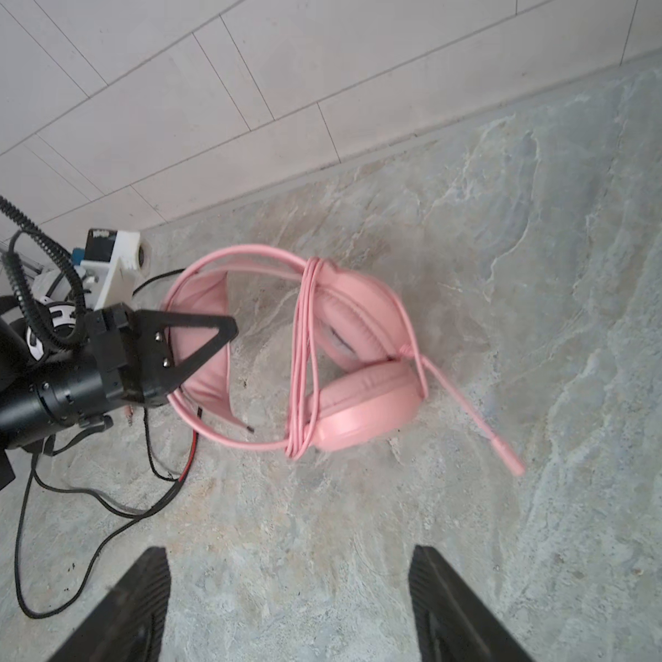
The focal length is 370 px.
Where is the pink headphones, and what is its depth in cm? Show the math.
Pixel: (351, 318)
Edges: (338, 449), (352, 271)
Apparent span = sqrt((352 - 338)^2 + (449 - 271)^2) = 179 px
True span ≈ 13.3 cm
Distance from the camera = focal length * true span / apparent span = 370 * 13.3 / 179 = 27.5 cm
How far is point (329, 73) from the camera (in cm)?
43.3
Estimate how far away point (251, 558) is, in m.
0.380
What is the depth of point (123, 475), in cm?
50.0
